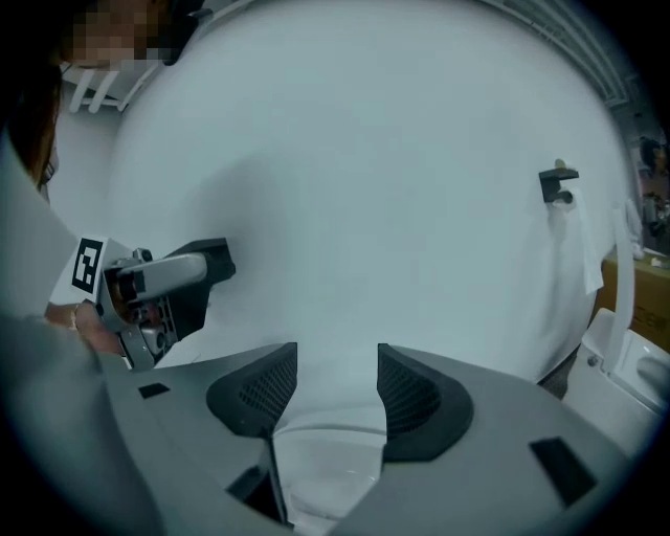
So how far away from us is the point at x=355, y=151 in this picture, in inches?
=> Estimated at 11.7 in.
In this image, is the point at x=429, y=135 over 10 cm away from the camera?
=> Yes.
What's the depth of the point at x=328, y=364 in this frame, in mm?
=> Depth: 408 mm.
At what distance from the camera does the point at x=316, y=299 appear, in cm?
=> Close to 37.2 cm.
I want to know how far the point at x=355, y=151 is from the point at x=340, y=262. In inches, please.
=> About 9.8 in.
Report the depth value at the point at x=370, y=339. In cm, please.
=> Close to 37.7 cm.
